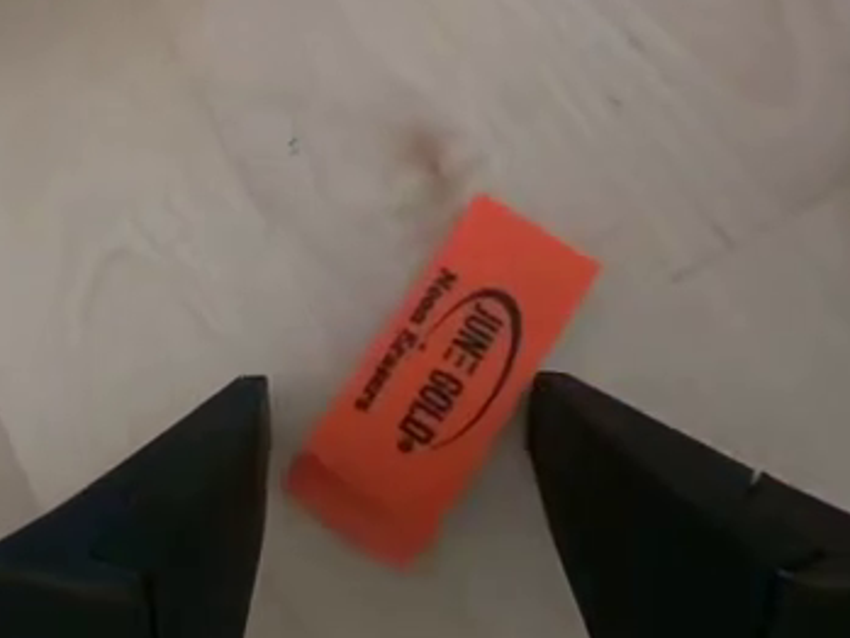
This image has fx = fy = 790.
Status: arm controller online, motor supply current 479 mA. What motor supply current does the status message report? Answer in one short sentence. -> The motor supply current is 479 mA.
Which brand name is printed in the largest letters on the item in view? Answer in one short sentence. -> The printed brand name is JUNE GOLD.
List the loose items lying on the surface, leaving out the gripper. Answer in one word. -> Eraser
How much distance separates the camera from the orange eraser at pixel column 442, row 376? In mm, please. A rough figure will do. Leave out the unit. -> 103
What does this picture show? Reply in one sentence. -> A bright orange eraser lies on a pale surface between two black gripper fingers.
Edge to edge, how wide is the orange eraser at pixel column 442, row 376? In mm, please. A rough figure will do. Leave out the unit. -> 20
